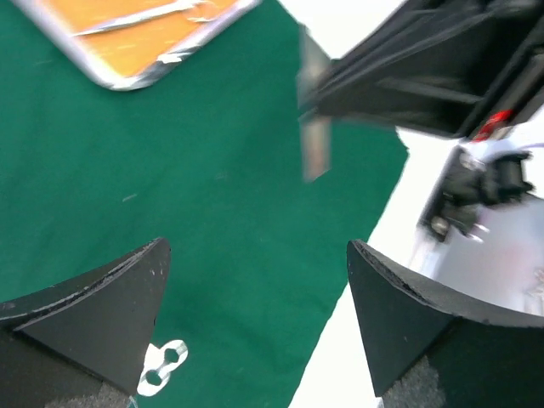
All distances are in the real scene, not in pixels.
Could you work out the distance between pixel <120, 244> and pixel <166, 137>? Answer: Roughly 0.127 metres in a straight line.
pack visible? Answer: No.
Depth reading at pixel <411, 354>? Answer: It's roughly 0.081 metres from the lens.
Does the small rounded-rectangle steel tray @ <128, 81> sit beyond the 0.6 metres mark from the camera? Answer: No.
